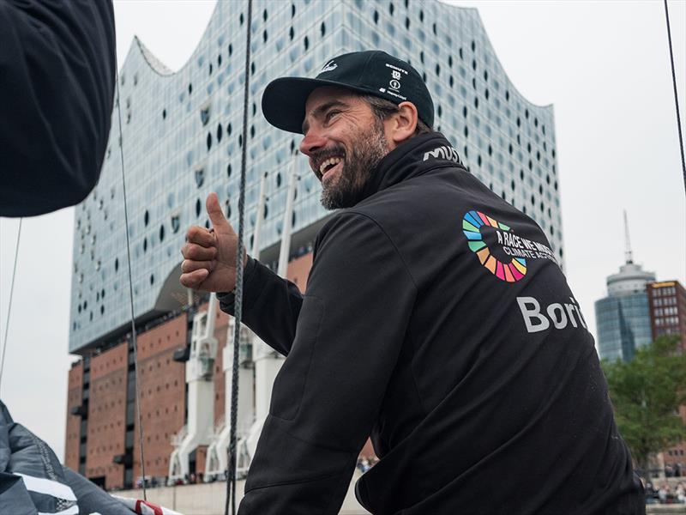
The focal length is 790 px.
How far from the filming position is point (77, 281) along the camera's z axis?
60.2 metres

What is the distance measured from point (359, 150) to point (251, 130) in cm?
3934

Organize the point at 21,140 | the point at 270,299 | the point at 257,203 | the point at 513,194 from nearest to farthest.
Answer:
the point at 21,140 → the point at 270,299 → the point at 257,203 → the point at 513,194

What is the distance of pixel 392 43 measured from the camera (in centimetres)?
3897

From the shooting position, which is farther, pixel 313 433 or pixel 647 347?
pixel 647 347

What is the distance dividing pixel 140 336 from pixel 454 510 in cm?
5929

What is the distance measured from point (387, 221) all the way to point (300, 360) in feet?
1.03

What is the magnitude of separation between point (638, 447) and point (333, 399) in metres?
43.2

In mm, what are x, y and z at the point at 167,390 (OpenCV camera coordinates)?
(-11312, 8546, 51156)

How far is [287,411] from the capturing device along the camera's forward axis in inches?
54.8

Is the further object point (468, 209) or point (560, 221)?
point (560, 221)

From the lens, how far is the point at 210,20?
4691 centimetres

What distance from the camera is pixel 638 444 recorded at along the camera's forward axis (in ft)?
133

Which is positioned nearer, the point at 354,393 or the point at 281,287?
the point at 354,393

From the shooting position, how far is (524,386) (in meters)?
1.46

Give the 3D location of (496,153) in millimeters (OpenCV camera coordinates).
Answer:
(8987, -6117, 46562)

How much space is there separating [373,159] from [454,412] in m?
0.78

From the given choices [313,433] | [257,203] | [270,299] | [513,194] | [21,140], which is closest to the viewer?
[21,140]

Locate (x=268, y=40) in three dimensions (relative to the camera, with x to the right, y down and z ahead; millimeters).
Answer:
(-3753, -10955, 40125)

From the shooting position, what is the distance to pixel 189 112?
47.7 meters

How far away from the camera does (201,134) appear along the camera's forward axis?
45750mm

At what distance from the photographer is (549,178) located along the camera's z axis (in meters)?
53.8

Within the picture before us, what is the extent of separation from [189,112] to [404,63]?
47335 millimetres
